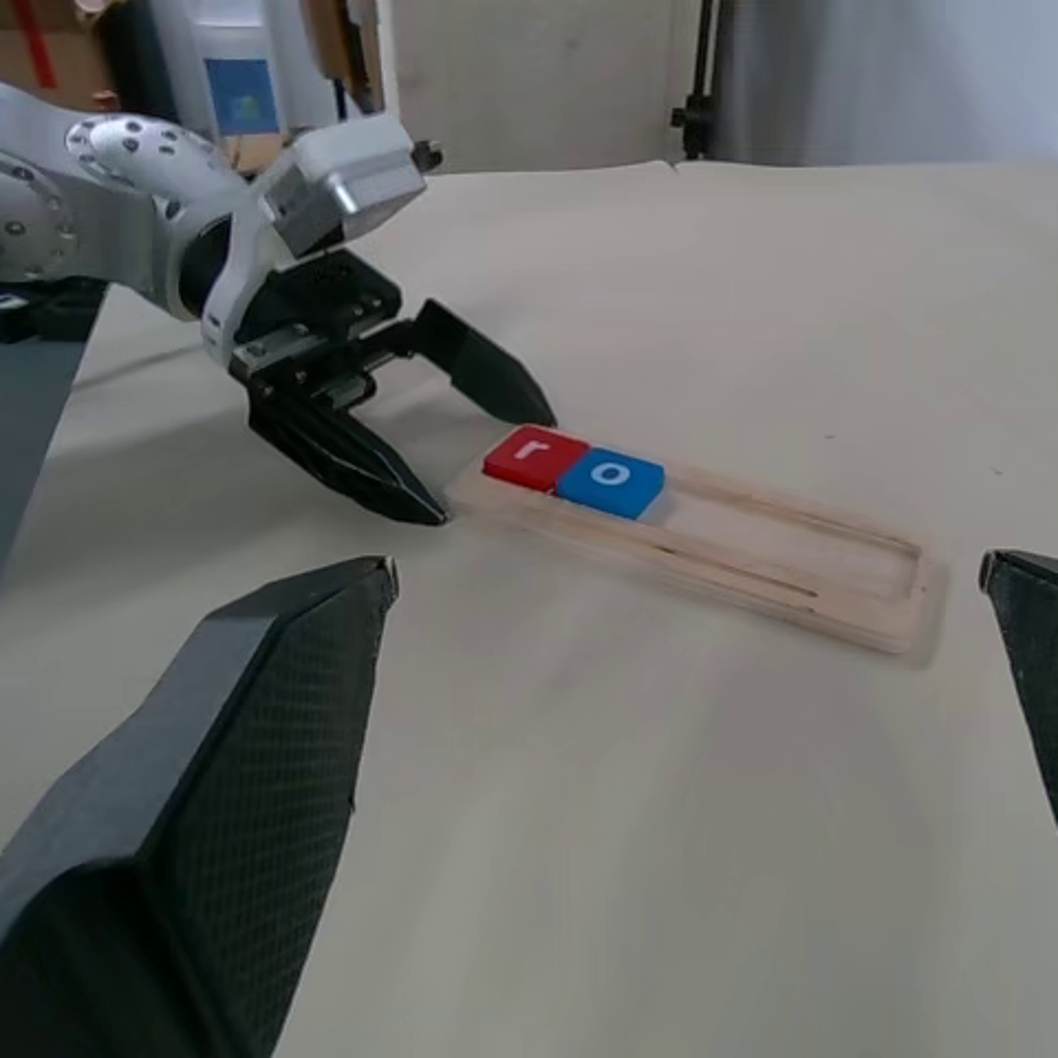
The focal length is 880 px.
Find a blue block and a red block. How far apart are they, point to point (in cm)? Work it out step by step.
Blue block: at (611, 483), depth: about 33.4 cm
Red block: at (534, 457), depth: about 34.8 cm
Gap in the image plane: about 3.3 cm
Depth gap = 34.8 - 33.4 = 1.4 cm
Total distance = sqrt(gap in the image plane^2 + depth gap^2) = sqrt(3.3^2 + 1.4^2) = 3.6 cm
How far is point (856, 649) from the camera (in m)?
0.29
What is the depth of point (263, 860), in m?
0.07
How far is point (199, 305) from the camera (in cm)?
32.3
